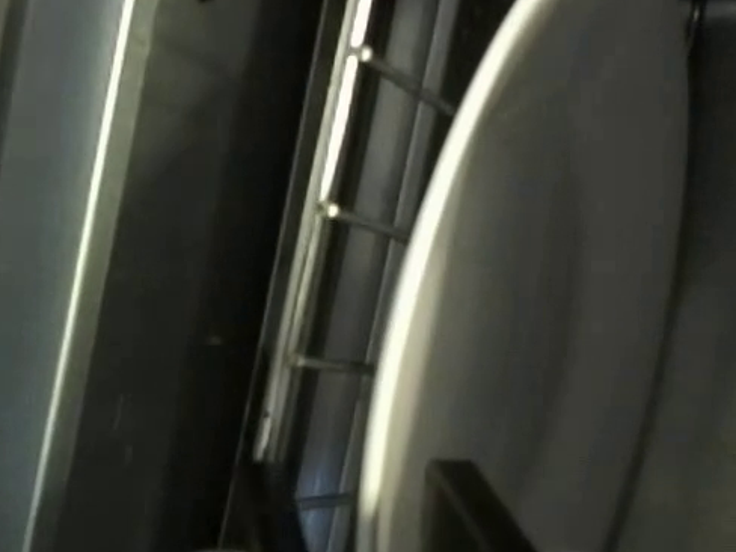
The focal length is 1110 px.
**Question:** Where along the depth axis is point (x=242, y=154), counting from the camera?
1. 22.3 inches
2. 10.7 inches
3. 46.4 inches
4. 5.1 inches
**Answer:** 2

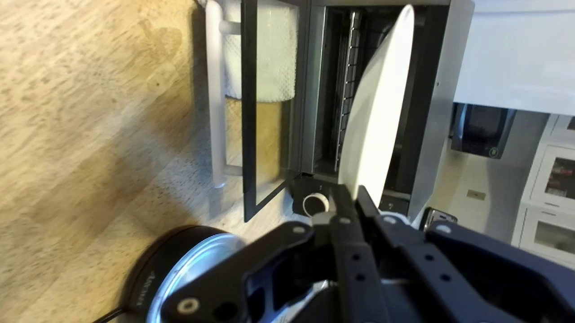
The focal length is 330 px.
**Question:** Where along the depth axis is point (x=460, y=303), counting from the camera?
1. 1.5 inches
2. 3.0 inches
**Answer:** 2

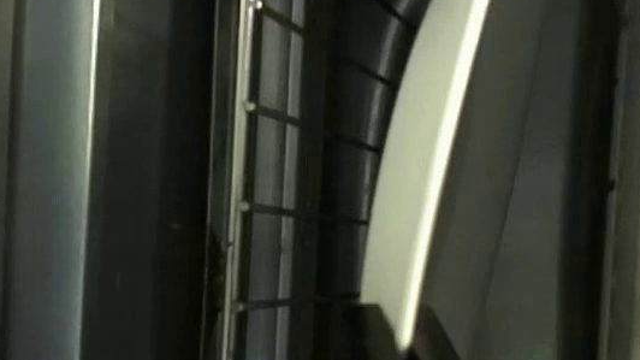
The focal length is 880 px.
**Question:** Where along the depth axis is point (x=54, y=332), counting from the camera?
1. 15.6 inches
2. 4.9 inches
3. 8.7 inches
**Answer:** 3

